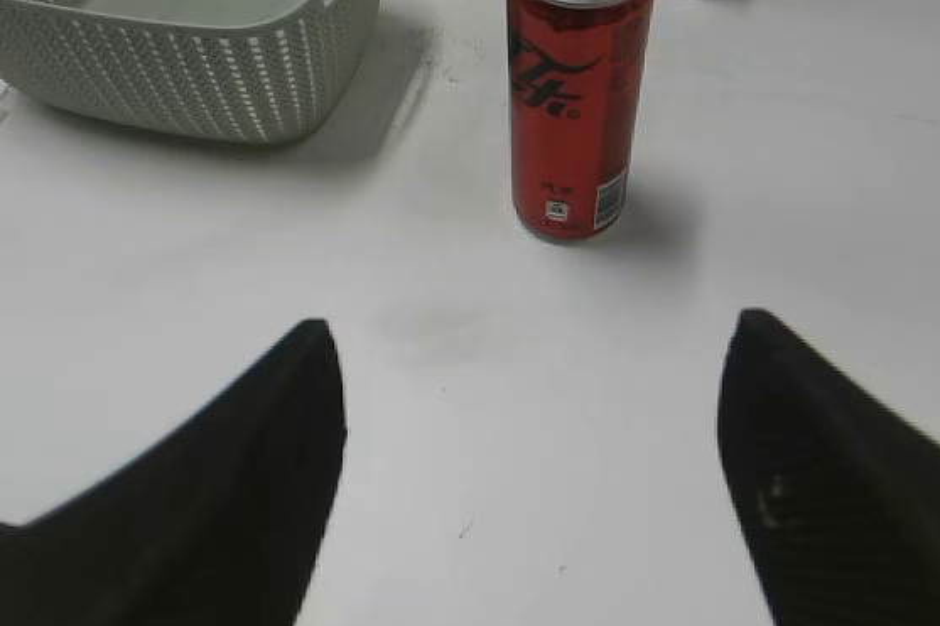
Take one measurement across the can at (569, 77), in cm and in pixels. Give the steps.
Actual size ≈ 5.1 cm
Opposite edges: (510, 77), (642, 77)
Apparent size = 642 − 510 = 132 px
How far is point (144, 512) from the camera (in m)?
0.073
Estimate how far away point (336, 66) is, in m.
0.413
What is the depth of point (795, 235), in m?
0.398
